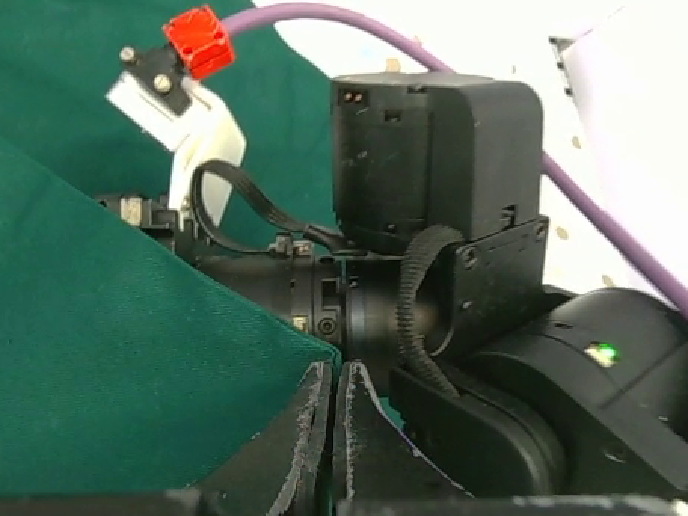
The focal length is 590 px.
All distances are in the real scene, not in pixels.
Euclidean distance point (297, 430) to point (151, 187)	239 millimeters.
distant one of point (568, 46), point (344, 254)	Point (568, 46).
point (151, 187)-point (260, 497) closer to camera	Point (260, 497).
viewer distance to point (302, 302)	192 millimeters.
point (663, 456) z-depth	126 millimeters.
point (297, 430) camera depth	99 millimeters.
distance point (260, 497) to point (344, 254)	134 millimeters.
point (568, 46) / point (663, 456) distance	592 millimeters.
